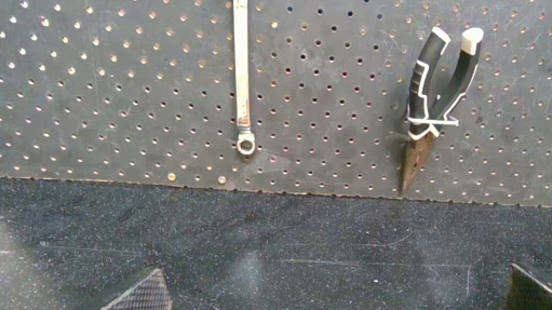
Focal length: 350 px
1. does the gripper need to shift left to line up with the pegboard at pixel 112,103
Yes
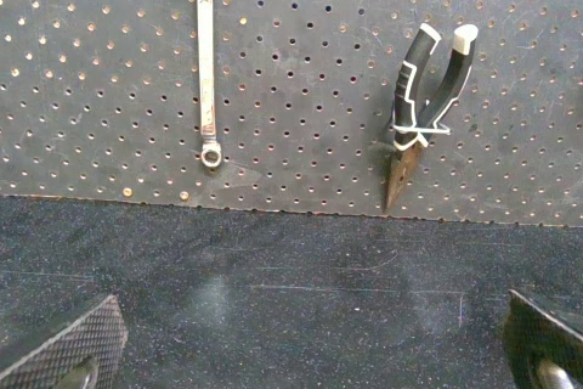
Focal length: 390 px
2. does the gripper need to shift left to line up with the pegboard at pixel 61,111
Yes
